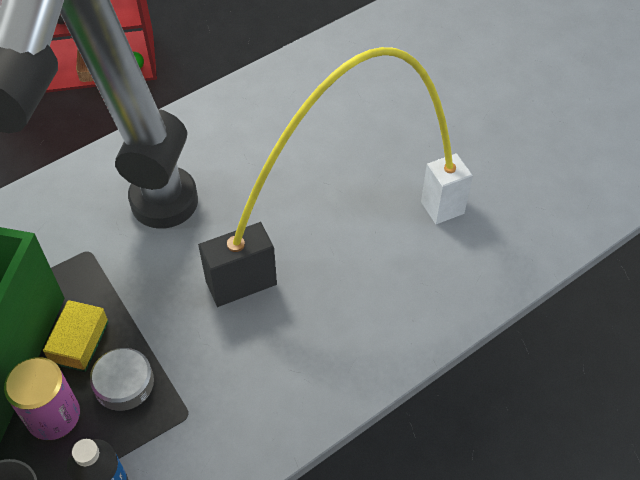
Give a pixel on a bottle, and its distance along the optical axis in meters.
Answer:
(94, 461), 1.040 meters

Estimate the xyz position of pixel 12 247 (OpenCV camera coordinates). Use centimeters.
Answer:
(-42.8, 1.0, 119.1)

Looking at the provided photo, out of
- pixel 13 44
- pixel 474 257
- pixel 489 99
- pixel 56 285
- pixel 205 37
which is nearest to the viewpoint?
pixel 13 44

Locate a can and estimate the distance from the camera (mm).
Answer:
(122, 379), 1192 mm

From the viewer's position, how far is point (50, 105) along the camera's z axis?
8.386ft

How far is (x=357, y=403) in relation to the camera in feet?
3.97

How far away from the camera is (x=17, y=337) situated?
1.17 meters

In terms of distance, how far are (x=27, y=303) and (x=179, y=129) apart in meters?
0.34

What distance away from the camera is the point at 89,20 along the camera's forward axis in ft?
3.55

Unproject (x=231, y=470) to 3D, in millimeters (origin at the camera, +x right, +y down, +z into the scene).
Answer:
(-119, 311, 1154)

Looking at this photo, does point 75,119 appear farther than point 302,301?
Yes

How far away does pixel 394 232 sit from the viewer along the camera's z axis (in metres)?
1.38

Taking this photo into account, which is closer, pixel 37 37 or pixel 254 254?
pixel 37 37

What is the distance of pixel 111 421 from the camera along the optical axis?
46.97 inches

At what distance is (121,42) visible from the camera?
1134 mm

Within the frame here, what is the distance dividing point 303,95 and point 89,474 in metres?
0.80

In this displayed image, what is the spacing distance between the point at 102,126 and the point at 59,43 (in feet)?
1.28

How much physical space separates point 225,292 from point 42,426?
317 millimetres

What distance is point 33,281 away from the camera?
119.3 cm
